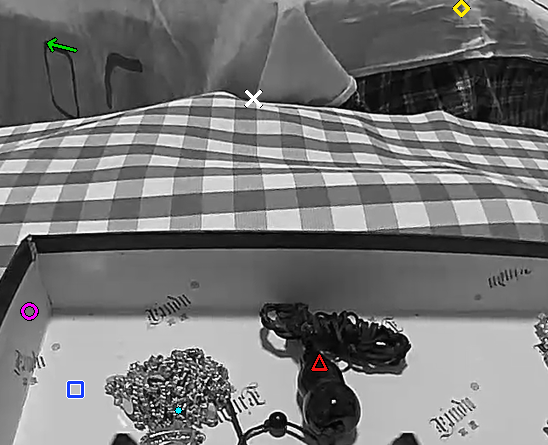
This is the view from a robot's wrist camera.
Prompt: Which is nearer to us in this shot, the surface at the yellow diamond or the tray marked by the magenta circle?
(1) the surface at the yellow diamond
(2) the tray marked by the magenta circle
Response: 2

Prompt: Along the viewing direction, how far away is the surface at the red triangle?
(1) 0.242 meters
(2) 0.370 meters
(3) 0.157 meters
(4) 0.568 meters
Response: 3

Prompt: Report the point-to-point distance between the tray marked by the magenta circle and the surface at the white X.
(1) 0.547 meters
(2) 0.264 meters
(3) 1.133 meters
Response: 2

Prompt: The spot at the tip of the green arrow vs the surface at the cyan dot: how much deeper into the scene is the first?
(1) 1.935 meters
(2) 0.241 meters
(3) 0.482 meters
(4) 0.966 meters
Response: 3

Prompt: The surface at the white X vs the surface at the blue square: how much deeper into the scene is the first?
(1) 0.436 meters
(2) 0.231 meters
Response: 2

